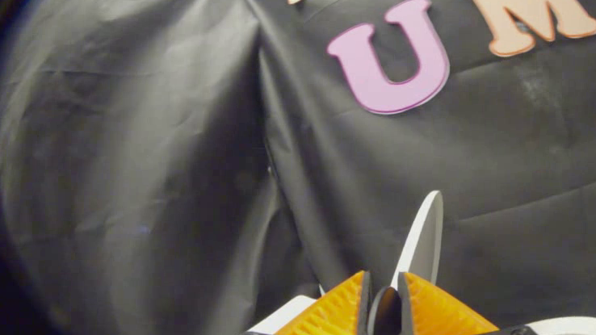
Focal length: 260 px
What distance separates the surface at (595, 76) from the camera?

0.224 meters

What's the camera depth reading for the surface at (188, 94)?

0.630 meters

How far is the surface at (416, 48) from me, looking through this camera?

0.494 meters

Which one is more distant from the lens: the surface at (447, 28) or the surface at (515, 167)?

the surface at (447, 28)

